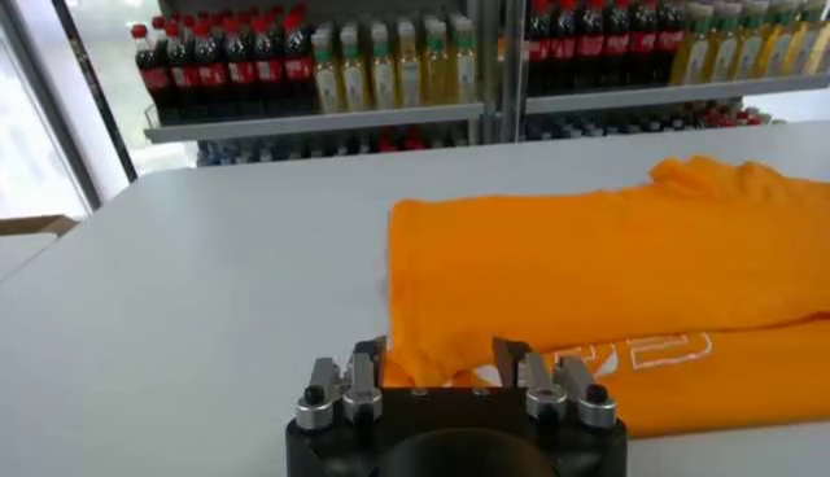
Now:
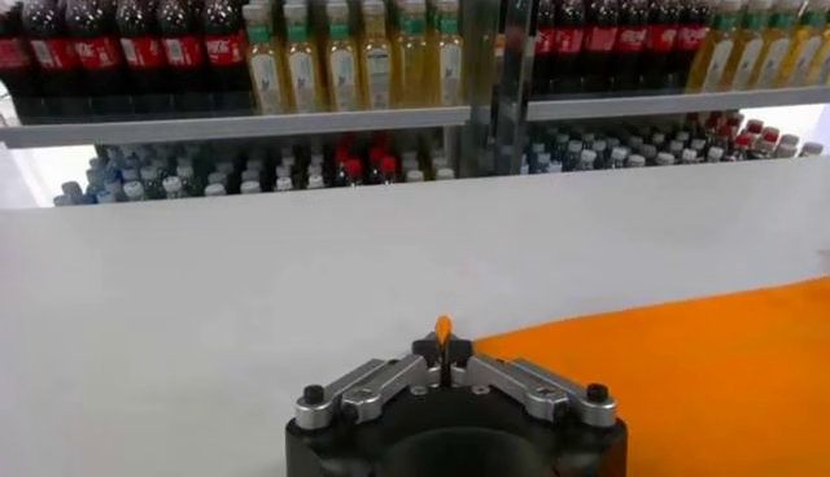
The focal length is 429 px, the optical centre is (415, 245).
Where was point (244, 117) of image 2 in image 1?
[312, 116]
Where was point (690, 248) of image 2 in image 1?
[573, 177]
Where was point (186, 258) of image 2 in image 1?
[294, 185]
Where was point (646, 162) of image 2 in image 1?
hidden
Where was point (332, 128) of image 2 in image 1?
[377, 123]
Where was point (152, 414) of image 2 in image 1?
[291, 234]
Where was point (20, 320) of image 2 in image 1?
[224, 207]
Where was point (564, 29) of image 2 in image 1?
[558, 39]
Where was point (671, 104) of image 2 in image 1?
[655, 96]
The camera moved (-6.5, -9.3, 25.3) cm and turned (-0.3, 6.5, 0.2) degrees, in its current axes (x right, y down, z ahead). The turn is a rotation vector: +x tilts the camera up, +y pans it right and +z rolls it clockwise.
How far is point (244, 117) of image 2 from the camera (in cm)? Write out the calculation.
Same point in image 1: (312, 116)
Lens distortion: small
With the camera's turn undone = (312, 116) rotated by (0.3, -6.5, -0.2) degrees = (258, 109)
Parallax in x = 258 - 244 = 14 px
Pixels from centre = 258 - 415 = -157 px
Depth = (focal length * move right - pixels from centre * move ahead) / parallax = (429 * (-6.5) - (-157) * 25.3) / 14 = (-2788.5 - (-3972.1)) / 14 = 1183.6 / 14 = 84.5 cm
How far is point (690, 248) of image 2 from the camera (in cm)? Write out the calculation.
Same point in image 1: (573, 177)
Lens distortion: small
With the camera's turn undone = (573, 177) rotated by (0.3, -6.5, -0.2) degrees = (520, 177)
Parallax in x = 520 - 690 = -170 px
Pixels from centre = 520 - 415 = 105 px
Depth = (focal length * move right - pixels from centre * move ahead) / parallax = (429 * (-6.5) - 105 * 25.3) / (-170) = (-2788.5 - 2656.5) / (-170) = -5445 / (-170) = 32.0 cm
